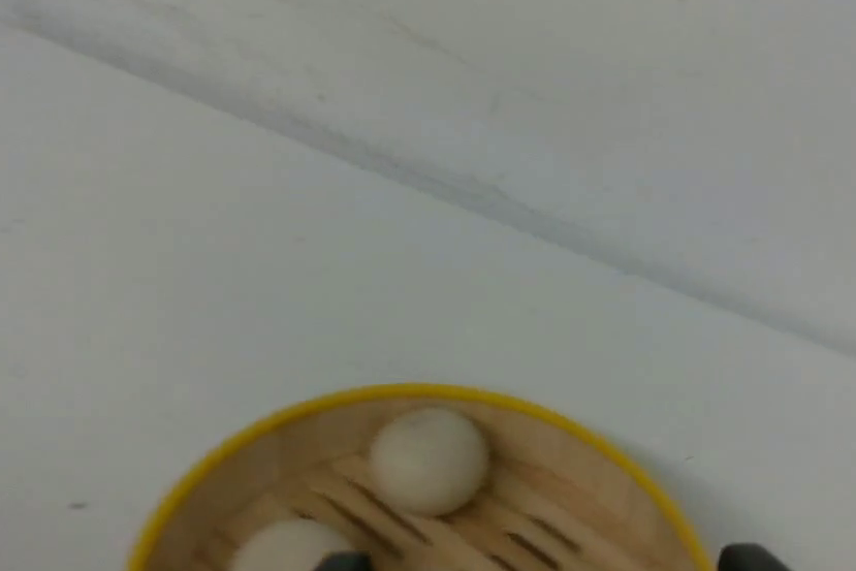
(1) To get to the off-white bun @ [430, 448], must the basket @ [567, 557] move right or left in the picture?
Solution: left
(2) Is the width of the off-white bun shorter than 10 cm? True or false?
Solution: true
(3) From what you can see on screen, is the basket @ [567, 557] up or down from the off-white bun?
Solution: down
